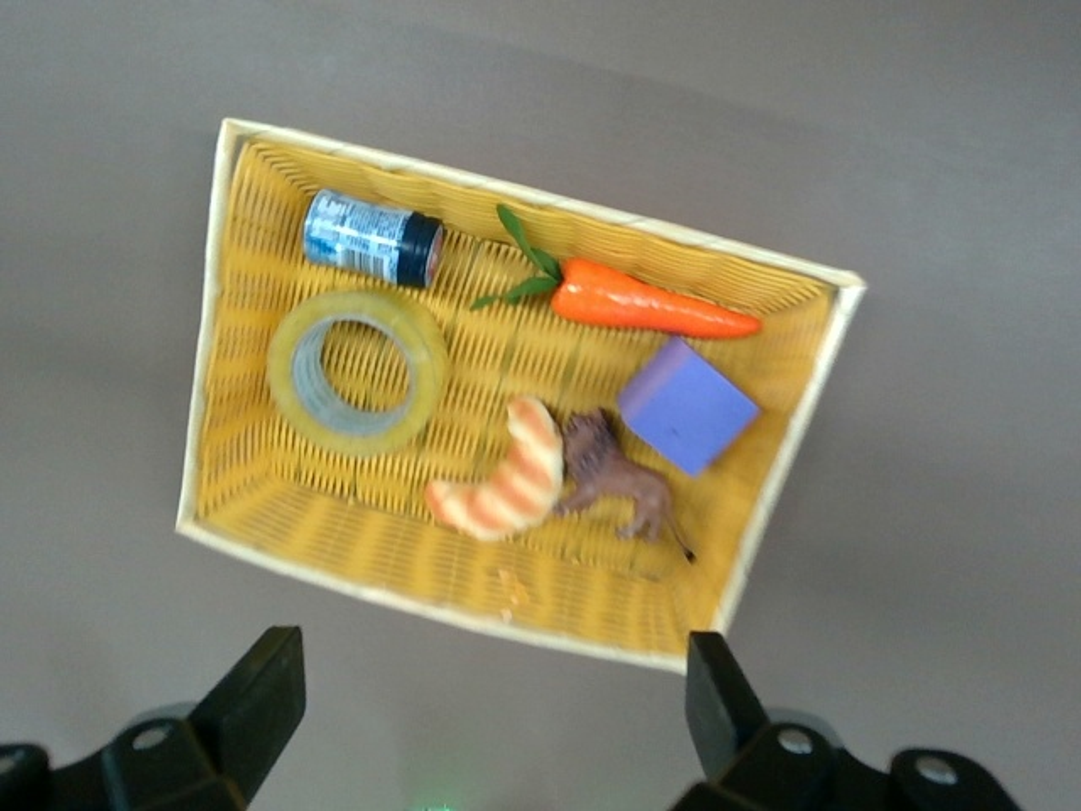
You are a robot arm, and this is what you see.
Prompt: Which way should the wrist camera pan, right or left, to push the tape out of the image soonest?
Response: right

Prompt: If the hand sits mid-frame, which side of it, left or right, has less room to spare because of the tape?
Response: left

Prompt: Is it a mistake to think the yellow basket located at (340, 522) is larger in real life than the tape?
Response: no

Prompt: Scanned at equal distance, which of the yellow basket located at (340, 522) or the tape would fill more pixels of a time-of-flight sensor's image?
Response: the yellow basket

